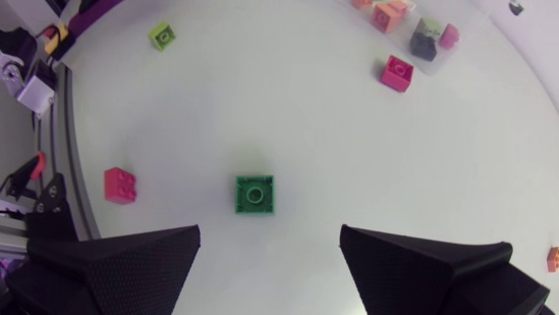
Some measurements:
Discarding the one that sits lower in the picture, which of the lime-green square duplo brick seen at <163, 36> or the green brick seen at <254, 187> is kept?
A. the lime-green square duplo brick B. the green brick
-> A.
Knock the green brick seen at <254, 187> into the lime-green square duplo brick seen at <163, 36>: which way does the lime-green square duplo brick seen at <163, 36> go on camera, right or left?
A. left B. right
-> A.
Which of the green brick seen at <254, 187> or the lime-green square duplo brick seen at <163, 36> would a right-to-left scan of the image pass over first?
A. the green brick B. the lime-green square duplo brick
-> A.
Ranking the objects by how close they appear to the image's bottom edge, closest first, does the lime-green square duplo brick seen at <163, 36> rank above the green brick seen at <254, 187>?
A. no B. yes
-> A.
